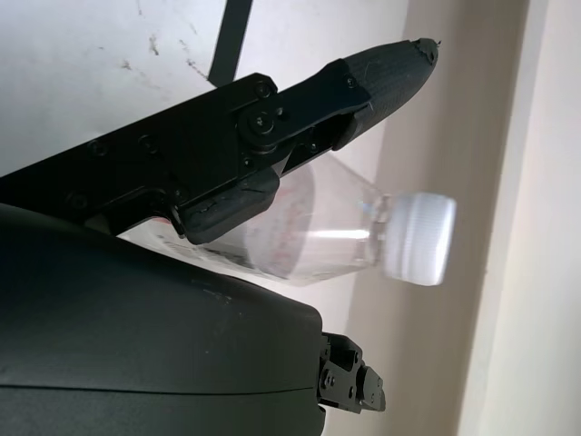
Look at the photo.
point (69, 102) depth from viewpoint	0.18 m
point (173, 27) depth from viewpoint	0.22 m
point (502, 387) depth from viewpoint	0.75 m
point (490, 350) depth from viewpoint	0.72 m
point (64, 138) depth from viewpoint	0.18 m
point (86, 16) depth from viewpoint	0.18 m
